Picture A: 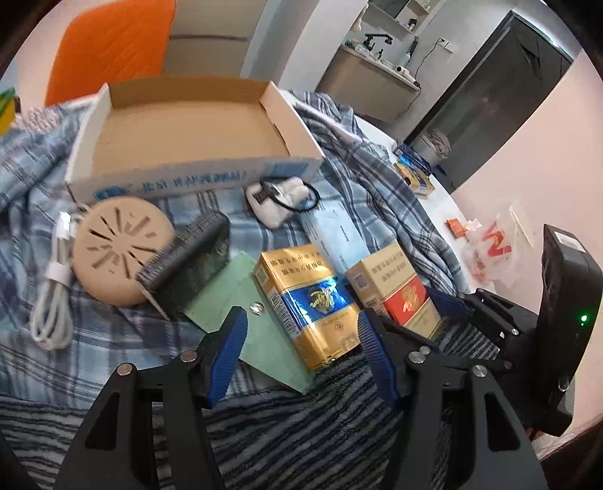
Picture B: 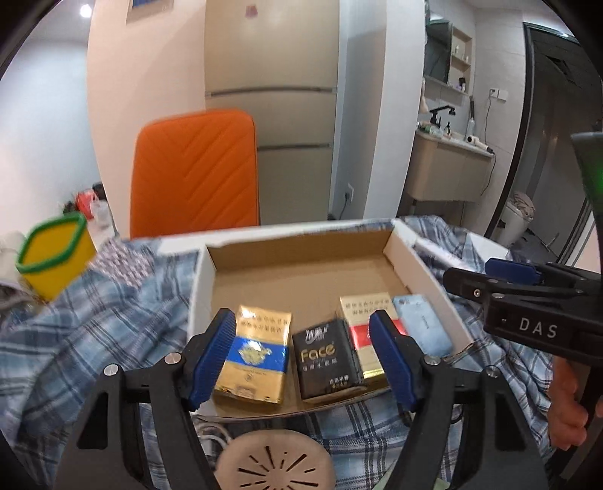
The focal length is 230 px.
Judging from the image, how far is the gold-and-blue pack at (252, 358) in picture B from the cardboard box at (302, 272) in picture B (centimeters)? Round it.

13cm.

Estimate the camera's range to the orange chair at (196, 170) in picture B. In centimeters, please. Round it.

46cm.

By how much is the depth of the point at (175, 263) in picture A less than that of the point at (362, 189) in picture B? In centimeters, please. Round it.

111cm.

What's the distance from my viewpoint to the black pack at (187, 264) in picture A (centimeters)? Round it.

11cm.

